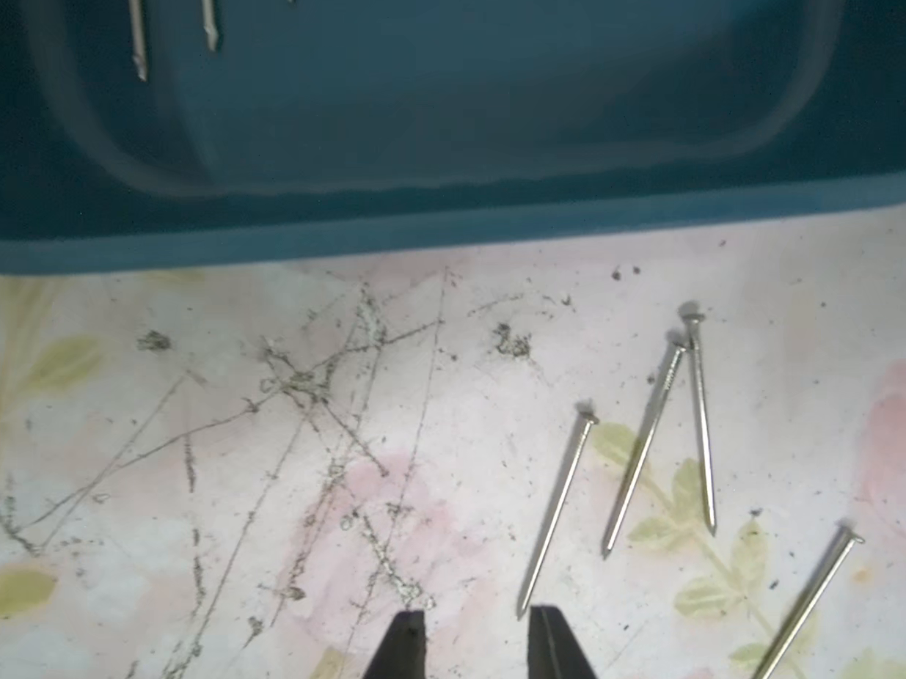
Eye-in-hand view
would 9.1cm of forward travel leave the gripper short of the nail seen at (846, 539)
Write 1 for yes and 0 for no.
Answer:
0
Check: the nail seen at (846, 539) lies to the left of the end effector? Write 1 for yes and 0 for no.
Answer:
0
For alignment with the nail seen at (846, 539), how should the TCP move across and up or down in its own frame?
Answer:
right by 13.1cm / down by 4.5cm
